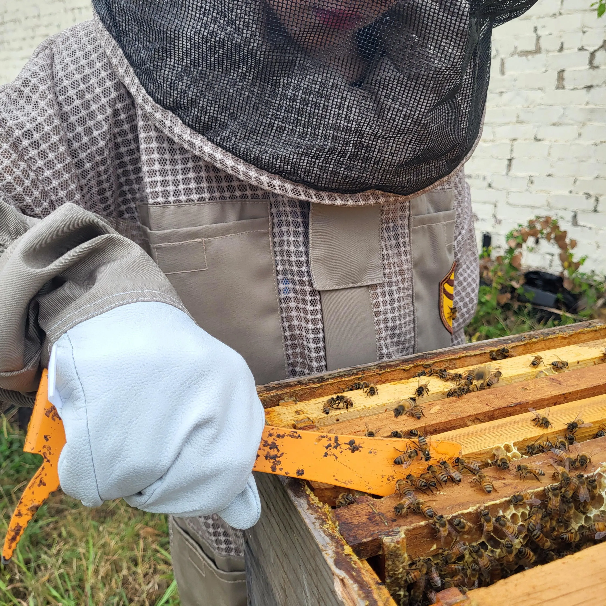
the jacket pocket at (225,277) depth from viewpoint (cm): 67.2
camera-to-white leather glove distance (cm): 48.7
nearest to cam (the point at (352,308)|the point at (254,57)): point at (254,57)
